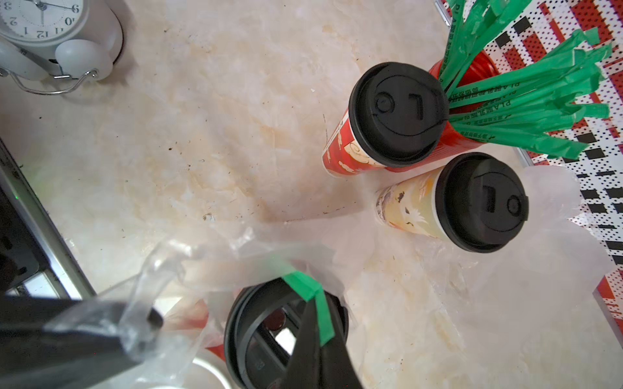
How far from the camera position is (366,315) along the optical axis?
346mm

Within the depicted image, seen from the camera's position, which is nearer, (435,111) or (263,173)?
(435,111)

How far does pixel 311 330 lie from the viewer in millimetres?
75

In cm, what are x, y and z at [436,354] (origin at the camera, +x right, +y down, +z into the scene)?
(20.5, 25.5, 36.4)

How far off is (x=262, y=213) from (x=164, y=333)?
26.2 centimetres

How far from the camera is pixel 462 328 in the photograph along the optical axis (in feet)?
1.246

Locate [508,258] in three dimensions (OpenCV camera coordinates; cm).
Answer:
(37.1, 12.0, 41.6)

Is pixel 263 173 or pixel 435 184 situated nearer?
pixel 435 184

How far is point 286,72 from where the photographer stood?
0.355 meters

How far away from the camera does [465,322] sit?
0.382 m

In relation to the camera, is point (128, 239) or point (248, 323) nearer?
point (248, 323)

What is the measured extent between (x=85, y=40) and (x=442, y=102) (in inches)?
15.45

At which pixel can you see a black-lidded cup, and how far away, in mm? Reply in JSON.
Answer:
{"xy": [266, 333], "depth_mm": 149}

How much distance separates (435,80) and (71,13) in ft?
1.319

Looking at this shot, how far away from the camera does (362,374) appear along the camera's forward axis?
0.335 m

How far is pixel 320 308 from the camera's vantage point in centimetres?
8.6

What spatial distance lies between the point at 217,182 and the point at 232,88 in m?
0.137

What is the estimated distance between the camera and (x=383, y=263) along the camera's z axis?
36.2 centimetres
